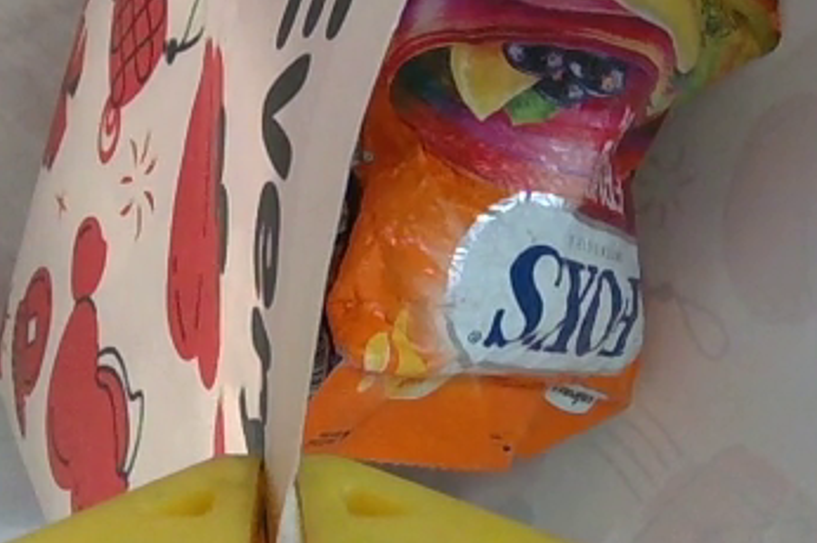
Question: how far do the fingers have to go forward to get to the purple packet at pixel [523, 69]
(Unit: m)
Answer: 0.093 metres from the fingertips.

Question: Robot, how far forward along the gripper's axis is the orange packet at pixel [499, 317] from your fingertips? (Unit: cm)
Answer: 6.2 centimetres from the fingertips.

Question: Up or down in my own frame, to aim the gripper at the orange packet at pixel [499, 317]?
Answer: It's down in the gripper's frame.

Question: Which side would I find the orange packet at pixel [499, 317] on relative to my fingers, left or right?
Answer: Easy: right.

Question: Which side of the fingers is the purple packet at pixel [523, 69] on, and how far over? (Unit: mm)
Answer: 46 millimetres right, approximately.

